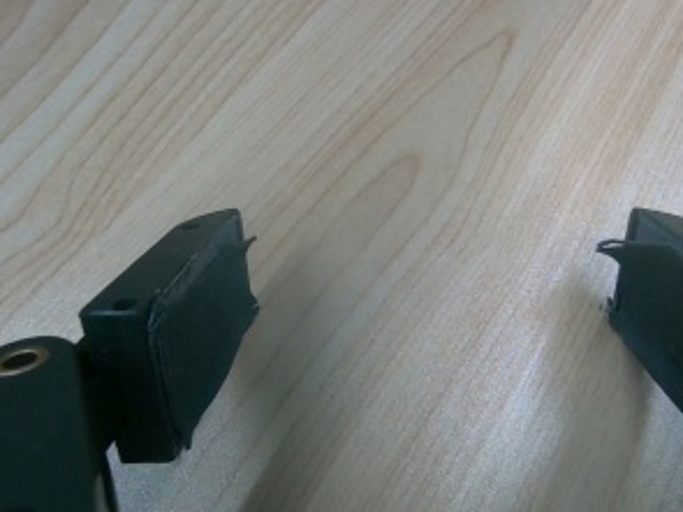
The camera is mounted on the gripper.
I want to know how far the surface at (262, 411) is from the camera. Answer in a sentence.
The surface at (262, 411) sits 10.1 cm from the camera.
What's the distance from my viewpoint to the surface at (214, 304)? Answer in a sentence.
The surface at (214, 304) has a depth from the camera of 8.2 cm.
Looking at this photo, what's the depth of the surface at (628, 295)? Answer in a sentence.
The surface at (628, 295) has a depth from the camera of 8.4 cm.
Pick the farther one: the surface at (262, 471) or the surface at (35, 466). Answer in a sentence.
Of the two, the surface at (262, 471) and the surface at (35, 466), the farther is the surface at (262, 471).
